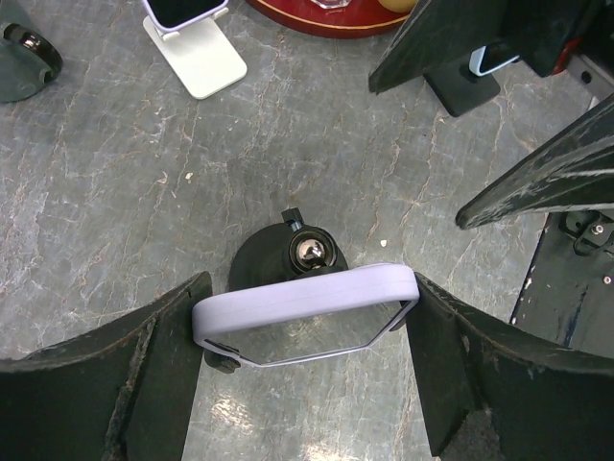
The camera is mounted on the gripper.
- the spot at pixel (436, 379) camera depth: 10.6 cm
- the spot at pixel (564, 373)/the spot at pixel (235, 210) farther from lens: the spot at pixel (235, 210)
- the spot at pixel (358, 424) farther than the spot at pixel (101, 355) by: 26.8 cm
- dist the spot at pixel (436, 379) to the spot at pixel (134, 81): 40.0 cm
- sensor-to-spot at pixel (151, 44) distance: 39.1 cm
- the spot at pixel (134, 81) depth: 38.0 cm
